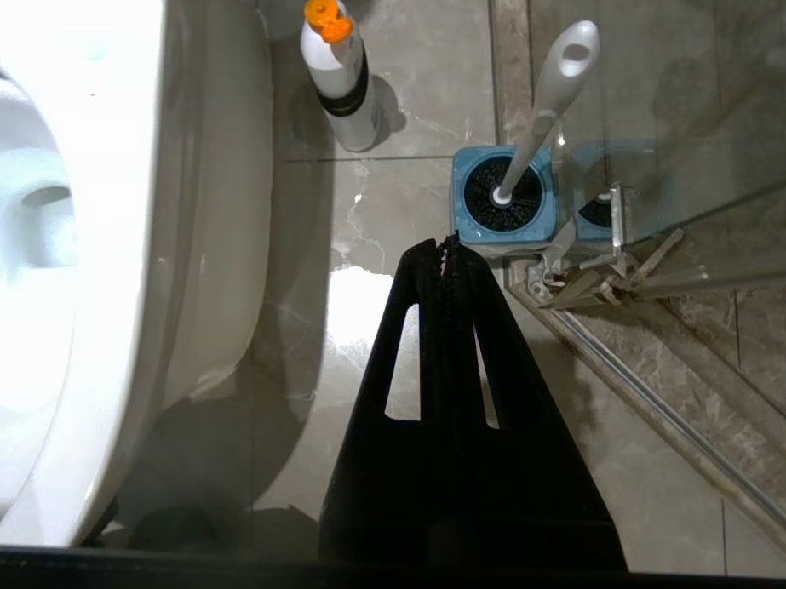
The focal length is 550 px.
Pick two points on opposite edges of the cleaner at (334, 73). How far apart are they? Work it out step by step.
True size ≈ 5.9 cm
Edges: (312, 82), (367, 62)
Size in pixels = √((367 − 312)² + (82 − 62)²) = 59 px
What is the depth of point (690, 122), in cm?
27.1
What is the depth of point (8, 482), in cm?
43.4
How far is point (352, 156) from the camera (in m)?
0.731
